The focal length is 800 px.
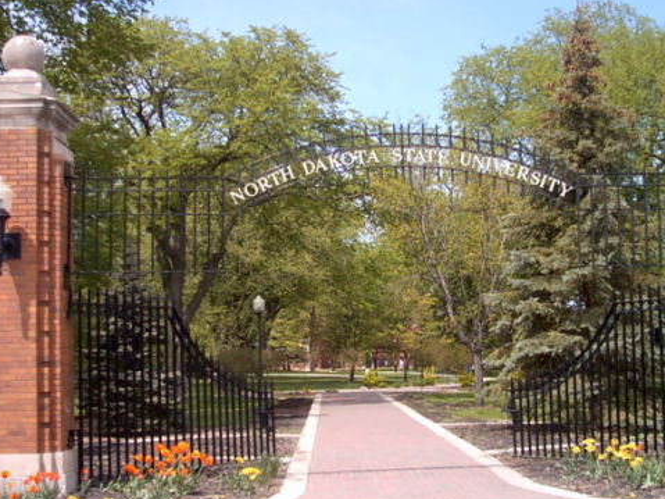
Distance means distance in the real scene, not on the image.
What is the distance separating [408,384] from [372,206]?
21.6 meters

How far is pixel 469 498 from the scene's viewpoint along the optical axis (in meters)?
9.28

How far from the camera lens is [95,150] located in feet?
63.9

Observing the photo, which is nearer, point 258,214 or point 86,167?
point 86,167

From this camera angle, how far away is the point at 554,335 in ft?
51.1

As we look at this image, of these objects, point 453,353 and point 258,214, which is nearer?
point 258,214

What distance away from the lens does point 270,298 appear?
4211 centimetres

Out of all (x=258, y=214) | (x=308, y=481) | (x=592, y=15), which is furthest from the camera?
(x=592, y=15)

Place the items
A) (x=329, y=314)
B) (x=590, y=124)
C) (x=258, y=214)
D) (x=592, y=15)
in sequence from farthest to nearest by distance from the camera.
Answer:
(x=329, y=314), (x=592, y=15), (x=258, y=214), (x=590, y=124)

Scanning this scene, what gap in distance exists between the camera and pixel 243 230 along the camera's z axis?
32.8 m

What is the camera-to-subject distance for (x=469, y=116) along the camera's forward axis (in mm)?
37414

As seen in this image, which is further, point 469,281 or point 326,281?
point 326,281

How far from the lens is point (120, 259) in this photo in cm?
2093

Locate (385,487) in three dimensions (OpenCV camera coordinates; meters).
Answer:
(0.68, 3.06, 10.25)

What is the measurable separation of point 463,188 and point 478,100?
1514cm

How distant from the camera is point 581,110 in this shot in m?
16.1

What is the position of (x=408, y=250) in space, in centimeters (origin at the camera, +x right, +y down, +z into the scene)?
(250, 5, 2614)

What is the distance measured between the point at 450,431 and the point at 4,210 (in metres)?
10.9

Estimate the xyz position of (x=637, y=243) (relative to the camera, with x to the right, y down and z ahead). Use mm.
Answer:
(6298, -115, 16222)

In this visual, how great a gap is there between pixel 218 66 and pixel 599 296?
13.9m

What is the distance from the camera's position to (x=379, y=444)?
1509 cm

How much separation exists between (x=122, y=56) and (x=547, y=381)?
1401 cm

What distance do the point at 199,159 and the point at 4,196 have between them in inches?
584
